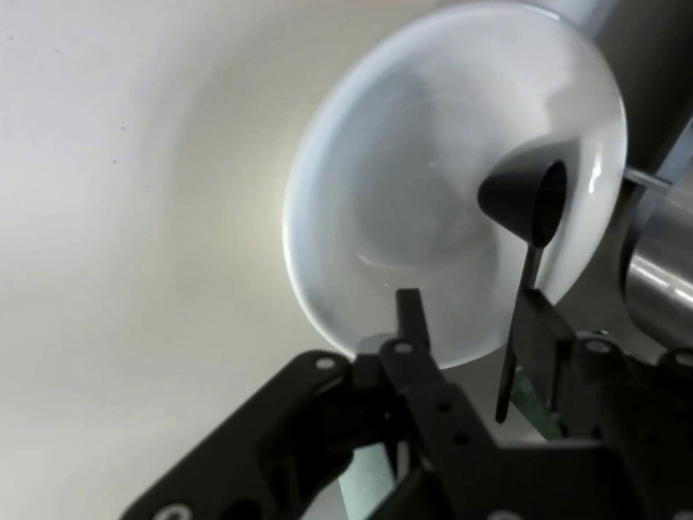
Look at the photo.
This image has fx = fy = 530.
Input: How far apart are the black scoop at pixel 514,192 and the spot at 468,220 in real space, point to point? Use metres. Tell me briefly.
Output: It's about 0.027 m.
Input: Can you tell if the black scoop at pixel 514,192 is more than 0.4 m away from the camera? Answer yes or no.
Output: no
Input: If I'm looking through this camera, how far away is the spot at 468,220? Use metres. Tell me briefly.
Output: 0.231 m or so.
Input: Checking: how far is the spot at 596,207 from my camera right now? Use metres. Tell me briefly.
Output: 0.219 m, roughly.
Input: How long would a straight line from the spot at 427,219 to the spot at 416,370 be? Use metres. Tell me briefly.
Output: That's roughly 0.115 m.
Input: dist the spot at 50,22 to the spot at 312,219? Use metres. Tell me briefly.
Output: Estimated: 0.090 m.
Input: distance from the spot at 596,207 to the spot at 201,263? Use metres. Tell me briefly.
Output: 0.162 m or so.
